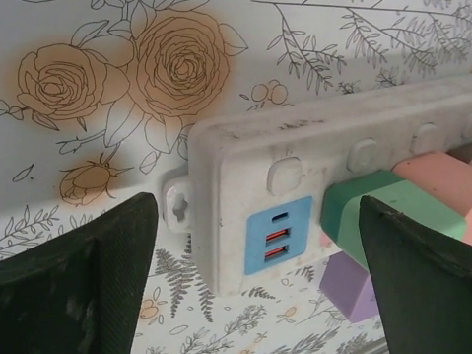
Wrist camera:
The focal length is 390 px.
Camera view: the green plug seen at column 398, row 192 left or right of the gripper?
From what I can see, right.

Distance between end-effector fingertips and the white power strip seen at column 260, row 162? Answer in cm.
approx 1.6 cm

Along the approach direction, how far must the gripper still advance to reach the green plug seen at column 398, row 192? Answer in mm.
14 mm ahead.

